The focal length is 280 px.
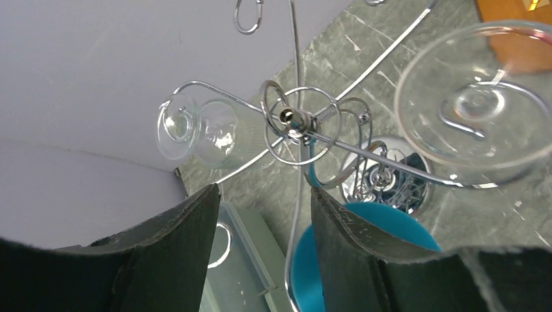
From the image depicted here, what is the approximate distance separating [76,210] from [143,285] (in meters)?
0.537

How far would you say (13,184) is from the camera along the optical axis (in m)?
0.439

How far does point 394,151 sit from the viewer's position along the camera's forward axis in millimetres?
445

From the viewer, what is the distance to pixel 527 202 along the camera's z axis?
1.201ft

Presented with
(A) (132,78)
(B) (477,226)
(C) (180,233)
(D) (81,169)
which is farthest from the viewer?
(D) (81,169)

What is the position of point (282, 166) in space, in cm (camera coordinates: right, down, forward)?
(1.4, 1.7, 56.9)

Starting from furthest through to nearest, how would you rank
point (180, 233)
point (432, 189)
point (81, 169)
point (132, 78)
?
point (81, 169), point (132, 78), point (432, 189), point (180, 233)

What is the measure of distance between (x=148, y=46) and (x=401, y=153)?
444mm

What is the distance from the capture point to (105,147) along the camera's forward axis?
59.1 centimetres

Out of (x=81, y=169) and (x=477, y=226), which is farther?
(x=81, y=169)

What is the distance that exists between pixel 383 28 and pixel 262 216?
42.6 cm

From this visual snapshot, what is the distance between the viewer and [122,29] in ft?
1.381

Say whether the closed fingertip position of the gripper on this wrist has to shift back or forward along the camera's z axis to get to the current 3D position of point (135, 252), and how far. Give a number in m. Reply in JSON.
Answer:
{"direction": "back", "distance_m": 0.087}

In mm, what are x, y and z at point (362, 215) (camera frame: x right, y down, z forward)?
(46, 30, 147)

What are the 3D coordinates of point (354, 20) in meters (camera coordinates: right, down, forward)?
(0.155, -0.270, 0.548)

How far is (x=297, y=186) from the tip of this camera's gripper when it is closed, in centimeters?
39.2

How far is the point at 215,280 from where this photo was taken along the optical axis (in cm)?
36.9

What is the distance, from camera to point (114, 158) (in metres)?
0.631

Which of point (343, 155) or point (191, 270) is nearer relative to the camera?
point (191, 270)

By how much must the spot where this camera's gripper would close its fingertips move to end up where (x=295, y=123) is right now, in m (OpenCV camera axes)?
(0.019, -0.040, 0.030)

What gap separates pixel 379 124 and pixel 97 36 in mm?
465

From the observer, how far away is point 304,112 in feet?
0.618

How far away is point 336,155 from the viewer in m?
0.515

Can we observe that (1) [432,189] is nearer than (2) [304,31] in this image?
Yes

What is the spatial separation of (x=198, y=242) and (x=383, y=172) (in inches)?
15.36

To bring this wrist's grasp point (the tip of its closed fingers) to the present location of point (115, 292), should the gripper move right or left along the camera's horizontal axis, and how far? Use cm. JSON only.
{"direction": "left", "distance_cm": 2.6}
